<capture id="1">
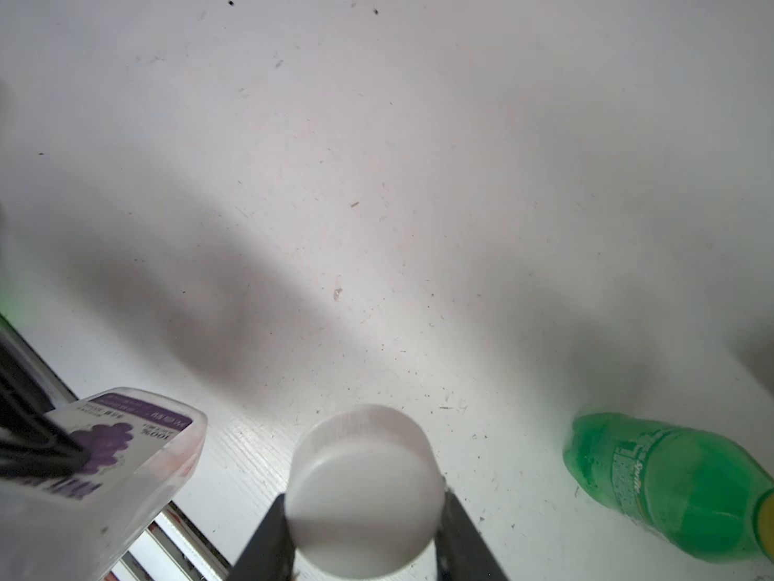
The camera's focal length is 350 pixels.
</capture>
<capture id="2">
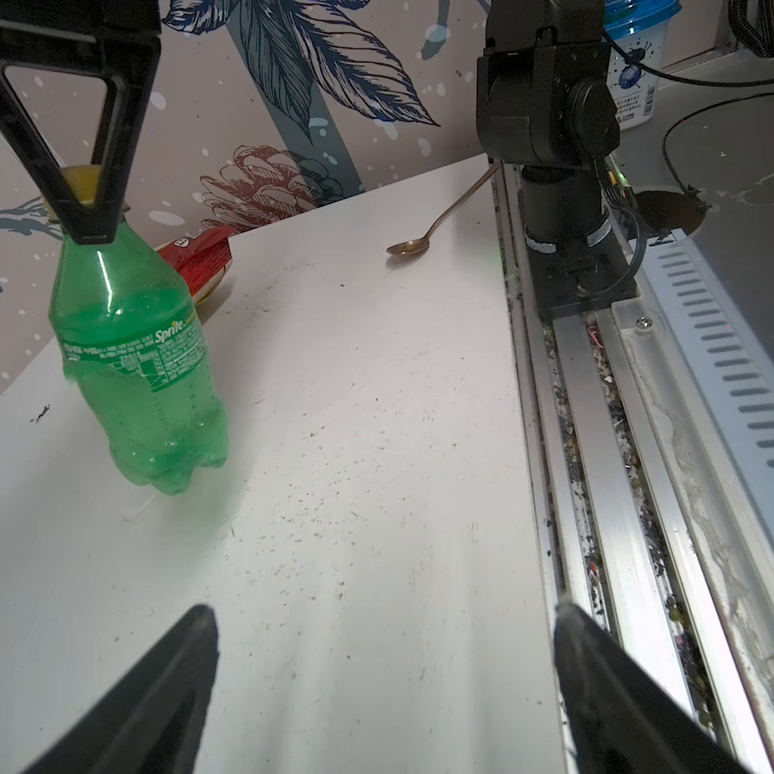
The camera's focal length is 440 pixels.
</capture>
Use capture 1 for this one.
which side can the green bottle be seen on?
right
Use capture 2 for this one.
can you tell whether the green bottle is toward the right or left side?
left
